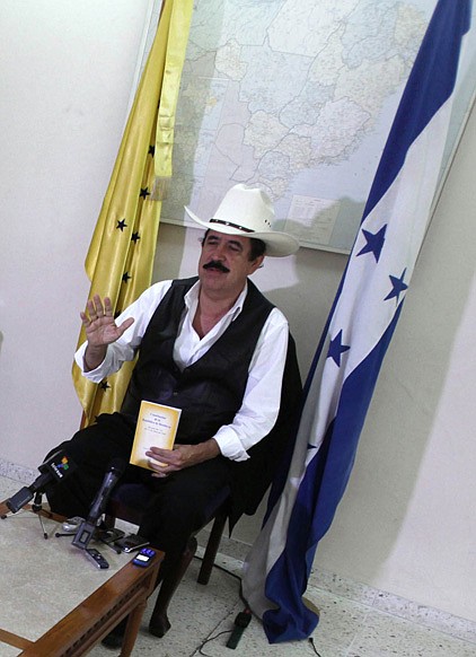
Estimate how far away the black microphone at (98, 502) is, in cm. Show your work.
Opposite edges: (119, 461), (79, 548)
Physical size across the line of sight ≈ 25.1 cm
Apparent size = sqrt((119 - 79)^2 + (548 - 461)^2) = 96 px
Focal length ≈ 550 px
Distance = focal length * physical size / apparent size = 550 * 25.1 / 96 = 143.8 cm
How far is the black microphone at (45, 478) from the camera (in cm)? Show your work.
Opposite edges: (0, 517), (65, 454)
Physical size across the line of sight ≈ 24.2 cm
Apparent size = sqrt((65 - 0)^2 + (517 - 454)^2) = 91 px
Distance = focal length * physical size / apparent size = 550 * 24.2 / 91 = 146.3 cm
